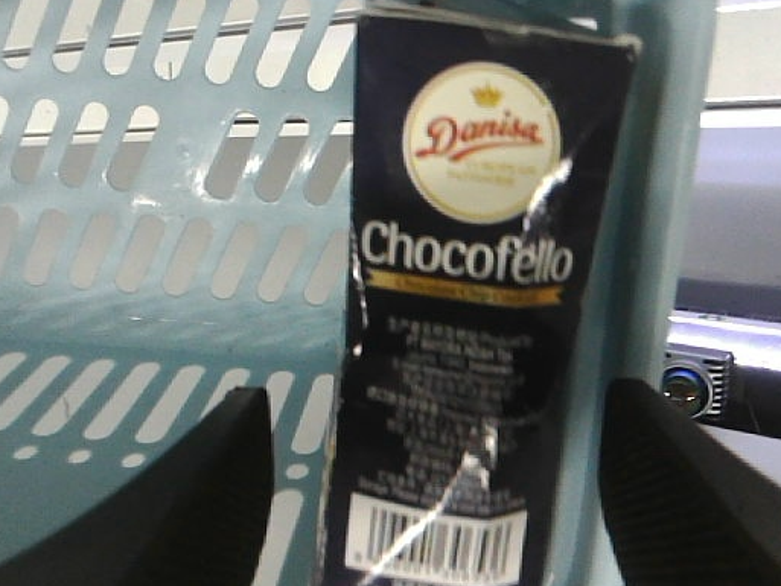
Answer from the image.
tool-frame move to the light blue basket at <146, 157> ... left by 10 cm; up by 1 cm; forward by 17 cm
